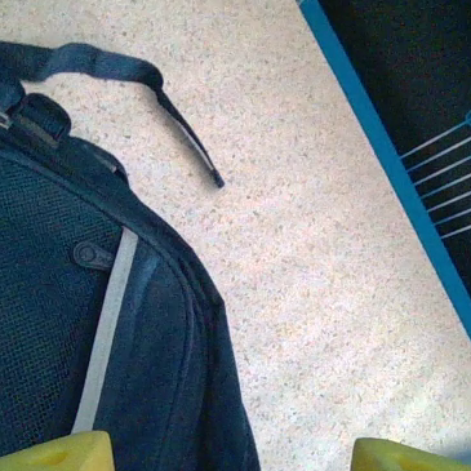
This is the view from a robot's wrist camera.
If you had to move the bag near (8, 305) by hand to line it up with the gripper, which sideways direction in the image would you move it?
Answer: Right.
The bag near (8, 305) is the goal: which vertical direction on screen gets the black strap near (34, 65) there?
Answer: Down.
Relative to the black strap near (34, 65), is the gripper positioned on the left or the right in this image?
Answer: Right.
To be at the bag near (8, 305), must the black strap near (34, 65) go farther from the camera or closer to it?
Answer: Closer.
